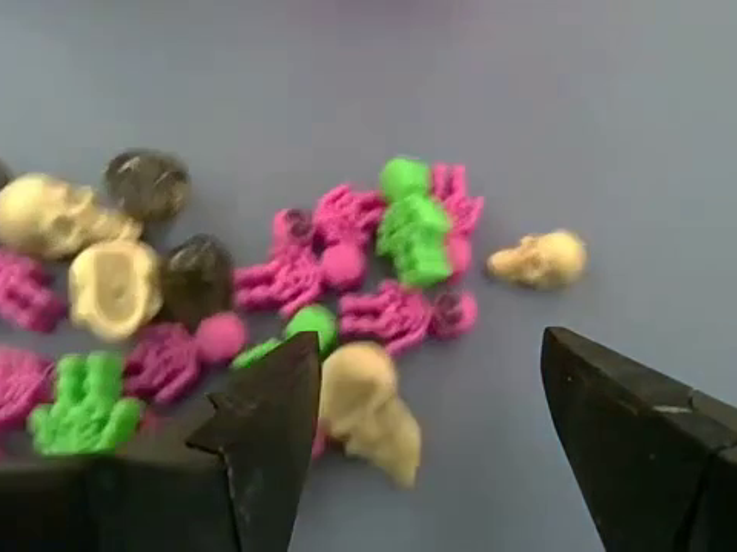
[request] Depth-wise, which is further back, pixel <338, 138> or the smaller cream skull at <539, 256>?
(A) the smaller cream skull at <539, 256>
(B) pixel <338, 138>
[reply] (B) pixel <338, 138>
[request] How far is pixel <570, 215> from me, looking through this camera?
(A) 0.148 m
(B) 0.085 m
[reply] (A) 0.148 m
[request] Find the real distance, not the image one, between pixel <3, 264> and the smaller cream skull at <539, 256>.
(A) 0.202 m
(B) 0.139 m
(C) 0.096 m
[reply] (B) 0.139 m
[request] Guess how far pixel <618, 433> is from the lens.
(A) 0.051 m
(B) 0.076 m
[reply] (B) 0.076 m
